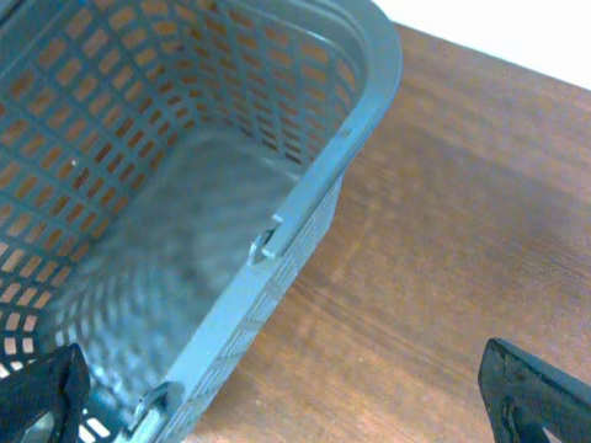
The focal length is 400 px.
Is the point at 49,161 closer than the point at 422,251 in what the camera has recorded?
Yes

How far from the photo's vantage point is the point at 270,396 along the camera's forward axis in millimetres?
449

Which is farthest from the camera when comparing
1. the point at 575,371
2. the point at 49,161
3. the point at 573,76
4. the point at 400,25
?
the point at 400,25

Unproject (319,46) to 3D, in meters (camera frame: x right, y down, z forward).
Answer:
(0.017, -0.128, 0.291)

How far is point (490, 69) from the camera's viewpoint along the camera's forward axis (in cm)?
55.2

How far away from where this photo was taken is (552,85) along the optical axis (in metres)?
0.532

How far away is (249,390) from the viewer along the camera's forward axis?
454 mm

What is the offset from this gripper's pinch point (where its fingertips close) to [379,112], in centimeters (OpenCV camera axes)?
(5.1, -9.6, 13.2)

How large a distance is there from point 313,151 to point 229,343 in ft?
0.887

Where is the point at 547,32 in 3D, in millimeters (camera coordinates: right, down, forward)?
(307, -231, 491)

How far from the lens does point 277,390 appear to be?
451 millimetres

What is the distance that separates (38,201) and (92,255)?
0.349 feet

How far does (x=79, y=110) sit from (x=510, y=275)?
0.494m

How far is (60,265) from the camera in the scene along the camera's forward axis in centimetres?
45.6

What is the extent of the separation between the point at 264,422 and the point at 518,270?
337 millimetres

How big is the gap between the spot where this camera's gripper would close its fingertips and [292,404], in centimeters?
38.8

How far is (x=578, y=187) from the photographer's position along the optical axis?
48.3 cm

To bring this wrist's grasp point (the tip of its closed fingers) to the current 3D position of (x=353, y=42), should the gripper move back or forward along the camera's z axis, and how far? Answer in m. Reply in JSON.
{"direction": "forward", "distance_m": 0.163}

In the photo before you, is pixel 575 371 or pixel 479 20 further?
pixel 479 20

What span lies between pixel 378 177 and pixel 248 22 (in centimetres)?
26.5

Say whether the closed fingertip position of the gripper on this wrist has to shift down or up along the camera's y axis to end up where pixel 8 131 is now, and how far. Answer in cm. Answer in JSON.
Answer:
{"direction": "up", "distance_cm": 11.2}

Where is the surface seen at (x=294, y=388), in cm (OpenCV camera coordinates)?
(-0.1, 18.8, 44.9)

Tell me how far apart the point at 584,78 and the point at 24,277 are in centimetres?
71.1

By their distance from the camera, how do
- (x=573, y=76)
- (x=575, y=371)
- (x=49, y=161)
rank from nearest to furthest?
(x=49, y=161) < (x=575, y=371) < (x=573, y=76)

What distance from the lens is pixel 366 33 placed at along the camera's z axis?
0.247 m

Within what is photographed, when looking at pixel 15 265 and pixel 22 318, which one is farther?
pixel 22 318

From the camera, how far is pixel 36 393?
0.252ft
